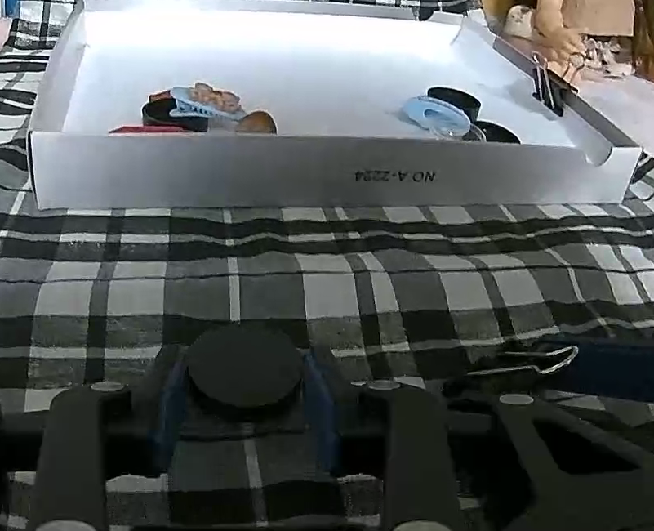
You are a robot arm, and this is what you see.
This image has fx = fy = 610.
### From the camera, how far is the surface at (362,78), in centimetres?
38.9

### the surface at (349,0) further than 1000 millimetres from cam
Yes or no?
No

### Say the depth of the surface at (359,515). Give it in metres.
0.156

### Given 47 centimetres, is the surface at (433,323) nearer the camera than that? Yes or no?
Yes

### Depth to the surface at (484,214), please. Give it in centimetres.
28.2

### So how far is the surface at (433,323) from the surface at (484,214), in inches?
3.5

